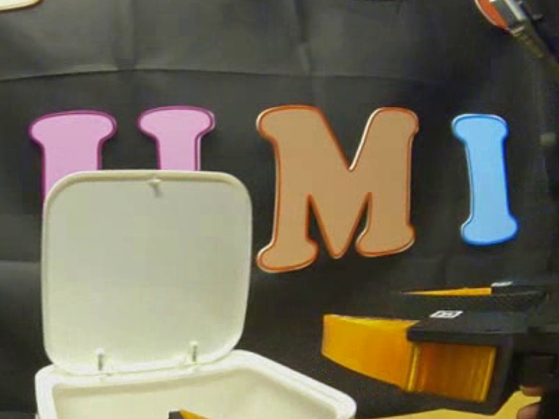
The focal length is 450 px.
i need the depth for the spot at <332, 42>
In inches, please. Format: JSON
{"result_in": 31.1}
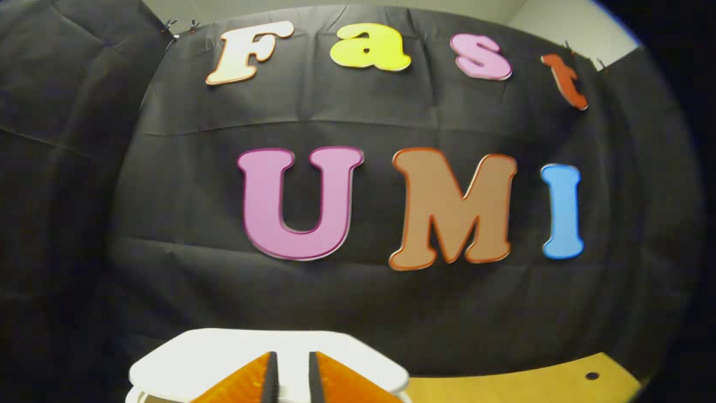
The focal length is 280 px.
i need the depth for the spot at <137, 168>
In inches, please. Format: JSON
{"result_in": 23.4}
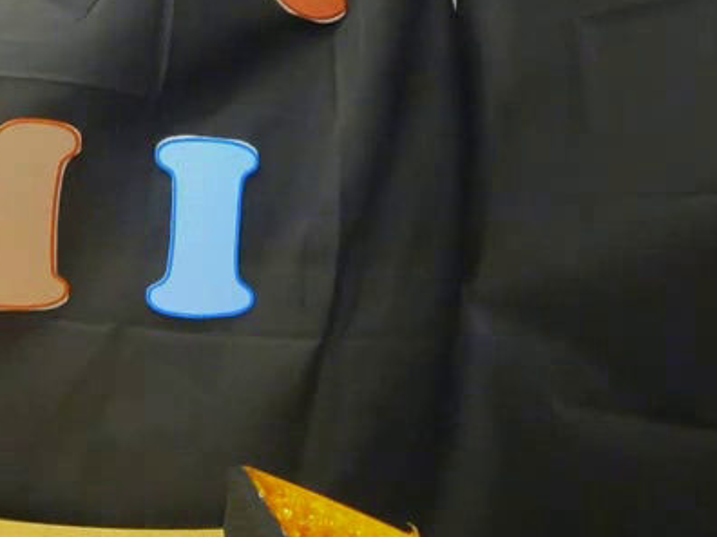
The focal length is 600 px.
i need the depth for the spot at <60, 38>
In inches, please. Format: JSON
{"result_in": 29.3}
